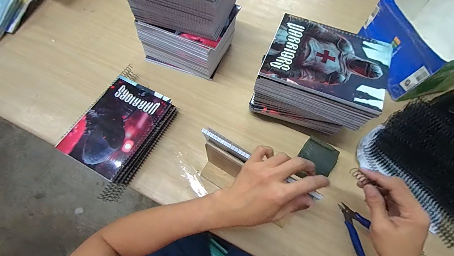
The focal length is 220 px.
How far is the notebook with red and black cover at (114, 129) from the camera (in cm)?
45.7
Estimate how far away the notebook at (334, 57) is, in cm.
36.3
